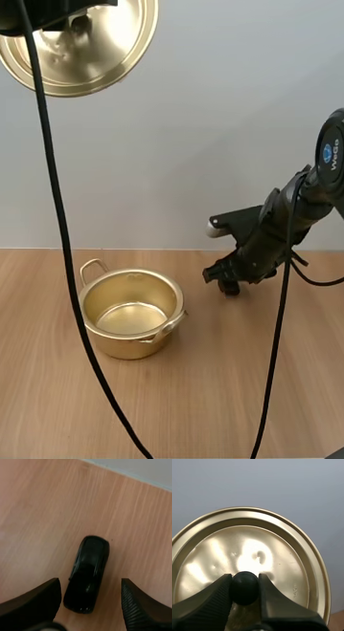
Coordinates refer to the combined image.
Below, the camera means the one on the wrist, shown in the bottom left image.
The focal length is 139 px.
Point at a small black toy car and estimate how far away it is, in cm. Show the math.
Location: (87, 573)
Edge pixels: (76, 612), (97, 536)
Apparent size = √((97 − 76)² + (612 − 536)²) = 79 px
Physical size ≈ 6.8 cm
Depth = focal length × physical size / apparent size = 139 × 6.8 / 79 = 12.0 cm
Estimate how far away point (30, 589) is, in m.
0.13
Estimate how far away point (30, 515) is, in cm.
14.8
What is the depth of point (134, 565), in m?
0.14
